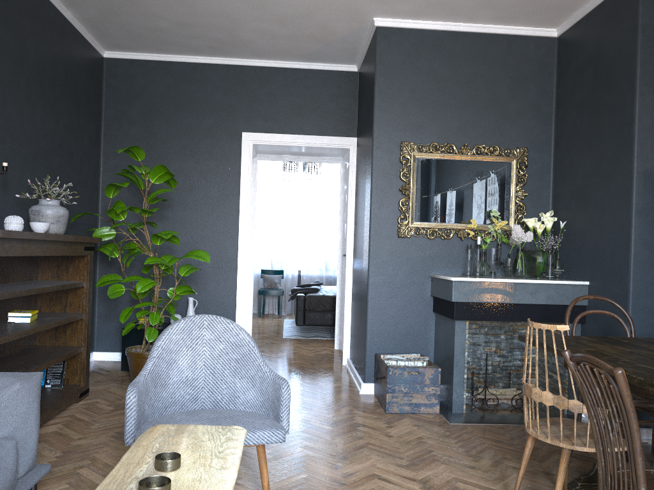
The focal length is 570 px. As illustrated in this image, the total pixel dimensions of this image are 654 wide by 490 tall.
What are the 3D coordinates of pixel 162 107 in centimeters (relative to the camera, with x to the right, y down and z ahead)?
(-161, -144, 555)

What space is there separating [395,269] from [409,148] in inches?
38.5

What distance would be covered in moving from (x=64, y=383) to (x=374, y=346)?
2.35 m

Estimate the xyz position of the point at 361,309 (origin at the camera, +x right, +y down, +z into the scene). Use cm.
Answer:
(30, 47, 485)

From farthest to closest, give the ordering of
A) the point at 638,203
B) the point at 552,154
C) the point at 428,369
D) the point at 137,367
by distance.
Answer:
1. the point at 552,154
2. the point at 137,367
3. the point at 428,369
4. the point at 638,203

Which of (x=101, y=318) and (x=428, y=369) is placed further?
(x=101, y=318)

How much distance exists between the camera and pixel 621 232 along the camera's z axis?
3657 mm

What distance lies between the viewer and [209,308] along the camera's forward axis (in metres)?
5.58

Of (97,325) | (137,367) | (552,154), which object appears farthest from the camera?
(97,325)

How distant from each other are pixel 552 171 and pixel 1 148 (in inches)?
160

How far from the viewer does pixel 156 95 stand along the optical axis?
18.2ft

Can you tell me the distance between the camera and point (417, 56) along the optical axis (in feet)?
15.0

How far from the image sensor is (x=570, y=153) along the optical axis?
4375 millimetres

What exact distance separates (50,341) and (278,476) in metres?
2.27

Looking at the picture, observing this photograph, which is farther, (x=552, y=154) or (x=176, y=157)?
(x=176, y=157)

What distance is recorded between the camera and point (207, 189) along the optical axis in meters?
5.58

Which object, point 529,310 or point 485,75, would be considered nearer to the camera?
point 529,310

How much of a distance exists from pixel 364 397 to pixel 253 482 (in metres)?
1.81

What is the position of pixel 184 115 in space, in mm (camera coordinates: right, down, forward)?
(-1403, -1360, 5565)

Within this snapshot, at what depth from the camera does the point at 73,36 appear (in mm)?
4752

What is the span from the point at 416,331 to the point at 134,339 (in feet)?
8.10

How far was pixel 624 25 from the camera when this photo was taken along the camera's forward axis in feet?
12.2

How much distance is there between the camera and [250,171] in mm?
5601
